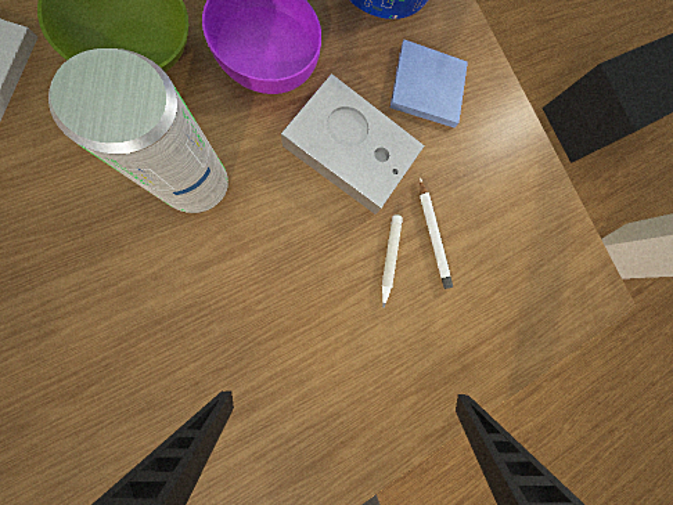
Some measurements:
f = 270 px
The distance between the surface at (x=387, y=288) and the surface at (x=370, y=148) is 15.0 centimetres.
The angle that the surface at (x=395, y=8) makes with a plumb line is 17°.
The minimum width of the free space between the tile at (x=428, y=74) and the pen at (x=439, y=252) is 7.9 centimetres.
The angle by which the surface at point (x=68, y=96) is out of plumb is 90°.
